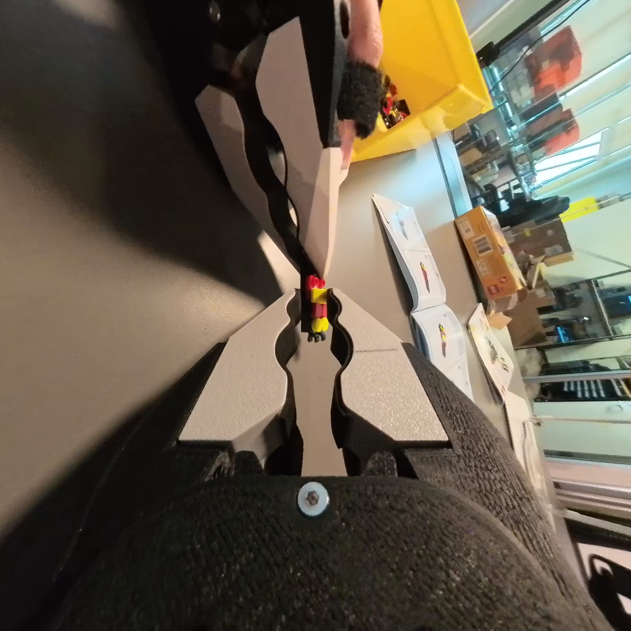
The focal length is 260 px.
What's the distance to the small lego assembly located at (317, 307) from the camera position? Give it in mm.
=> Depth: 144 millimetres.
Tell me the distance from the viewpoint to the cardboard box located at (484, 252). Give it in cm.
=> About 45.5 centimetres.
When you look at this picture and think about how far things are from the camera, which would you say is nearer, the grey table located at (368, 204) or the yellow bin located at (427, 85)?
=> The closer one is the grey table.
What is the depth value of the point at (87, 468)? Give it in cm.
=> It's roughly 8.7 centimetres from the lens.
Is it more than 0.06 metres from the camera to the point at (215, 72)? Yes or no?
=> yes
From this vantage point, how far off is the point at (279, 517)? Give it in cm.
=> 4.8 centimetres from the camera.
